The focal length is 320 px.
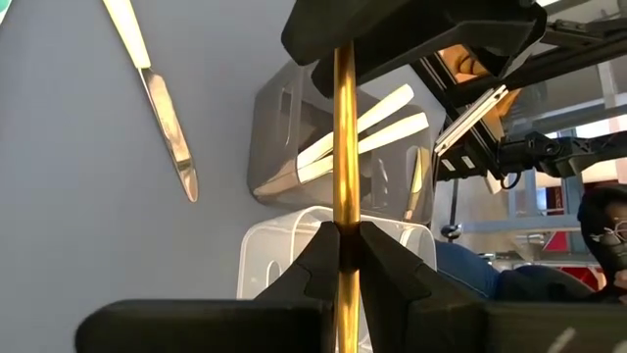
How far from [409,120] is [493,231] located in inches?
86.15

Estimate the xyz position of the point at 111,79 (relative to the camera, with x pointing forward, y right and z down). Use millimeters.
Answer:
(224, -146, -71)

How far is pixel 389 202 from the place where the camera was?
1.362 ft

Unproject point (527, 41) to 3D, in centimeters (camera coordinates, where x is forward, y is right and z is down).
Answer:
(13.3, 8.9, -5.8)

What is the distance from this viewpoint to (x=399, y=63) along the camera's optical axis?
0.118m

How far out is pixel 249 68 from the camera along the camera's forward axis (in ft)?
1.021

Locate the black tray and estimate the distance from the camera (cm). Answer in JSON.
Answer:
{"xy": [284, 127], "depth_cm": 25.8}

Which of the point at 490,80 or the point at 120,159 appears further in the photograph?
the point at 490,80

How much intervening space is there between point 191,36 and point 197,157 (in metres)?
0.107

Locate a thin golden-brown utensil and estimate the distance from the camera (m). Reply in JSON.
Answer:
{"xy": [344, 147], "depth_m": 0.105}

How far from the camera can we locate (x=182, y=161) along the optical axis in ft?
0.819

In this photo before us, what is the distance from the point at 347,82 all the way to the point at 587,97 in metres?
2.704

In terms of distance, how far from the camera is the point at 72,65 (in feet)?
0.687

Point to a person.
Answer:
(605, 226)

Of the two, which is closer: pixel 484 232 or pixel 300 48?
pixel 300 48

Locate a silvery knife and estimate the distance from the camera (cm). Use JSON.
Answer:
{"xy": [161, 98], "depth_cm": 24.5}

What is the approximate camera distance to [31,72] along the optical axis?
19.4cm

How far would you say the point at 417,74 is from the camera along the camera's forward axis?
1.829 feet

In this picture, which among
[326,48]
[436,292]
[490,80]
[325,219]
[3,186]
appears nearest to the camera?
[436,292]

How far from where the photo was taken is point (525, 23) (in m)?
0.118

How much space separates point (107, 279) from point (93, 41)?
16.4 cm
